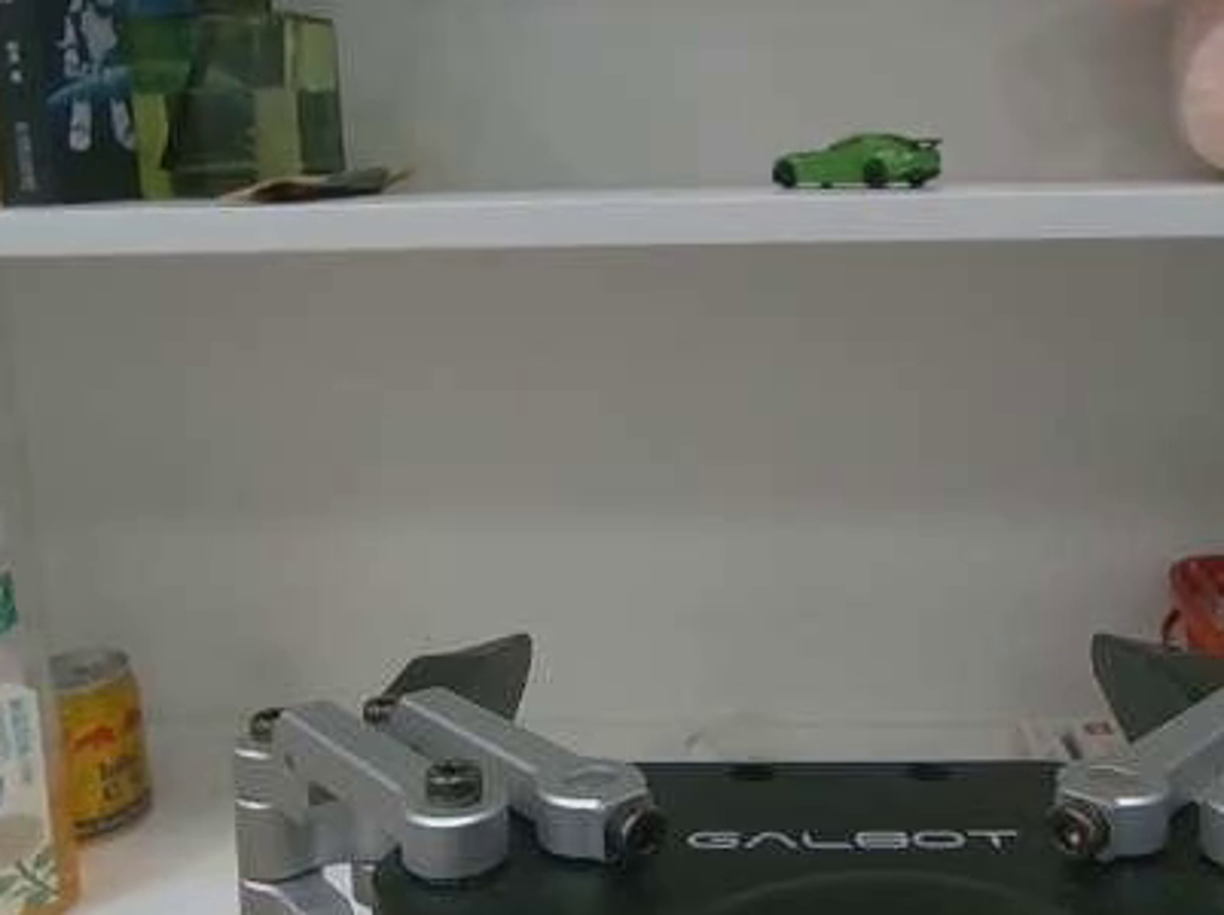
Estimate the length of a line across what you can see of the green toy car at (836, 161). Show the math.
Physical size ≈ 7.6 cm
Edge pixels: (779, 161), (941, 161)
Size in the image = 941 - 779 = 162 px
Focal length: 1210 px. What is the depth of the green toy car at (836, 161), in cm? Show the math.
Distance = focal length * physical size / size in the image = 1210 * 7.6 / 162 = 56.8 cm
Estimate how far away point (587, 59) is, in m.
0.69
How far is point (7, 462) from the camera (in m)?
0.74
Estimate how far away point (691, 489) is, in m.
0.74
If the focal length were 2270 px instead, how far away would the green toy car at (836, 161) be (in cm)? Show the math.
Distance = focal length * physical size / size in the image = 2270 * 7.6 / 162 = 106.5 cm
